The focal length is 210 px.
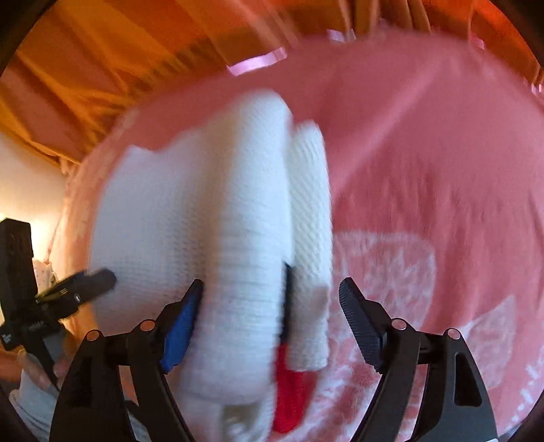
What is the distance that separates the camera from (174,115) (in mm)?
322

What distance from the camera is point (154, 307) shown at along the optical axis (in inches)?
5.24

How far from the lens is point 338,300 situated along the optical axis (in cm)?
14.1

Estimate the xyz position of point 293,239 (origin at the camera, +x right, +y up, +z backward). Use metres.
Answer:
(0.012, -0.006, -0.119)

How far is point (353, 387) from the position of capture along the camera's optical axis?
0.114m

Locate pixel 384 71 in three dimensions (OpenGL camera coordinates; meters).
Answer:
(0.143, 0.203, -0.185)

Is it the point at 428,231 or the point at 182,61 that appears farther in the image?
the point at 182,61

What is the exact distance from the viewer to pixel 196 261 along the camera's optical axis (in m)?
0.138

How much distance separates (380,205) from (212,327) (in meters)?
0.146

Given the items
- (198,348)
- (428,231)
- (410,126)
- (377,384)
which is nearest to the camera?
(198,348)

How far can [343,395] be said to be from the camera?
0.372ft

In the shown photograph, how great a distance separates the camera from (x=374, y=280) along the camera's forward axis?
0.137m

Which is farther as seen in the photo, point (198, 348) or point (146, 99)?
point (146, 99)

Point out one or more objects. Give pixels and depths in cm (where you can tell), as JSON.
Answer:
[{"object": "white garment", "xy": [210, 217]}, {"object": "pink blanket", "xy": [425, 153], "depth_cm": 14.8}]

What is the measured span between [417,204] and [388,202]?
1.01 inches

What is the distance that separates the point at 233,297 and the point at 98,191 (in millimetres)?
502

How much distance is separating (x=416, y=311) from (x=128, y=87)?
0.663 m

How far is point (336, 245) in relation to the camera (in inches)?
6.08
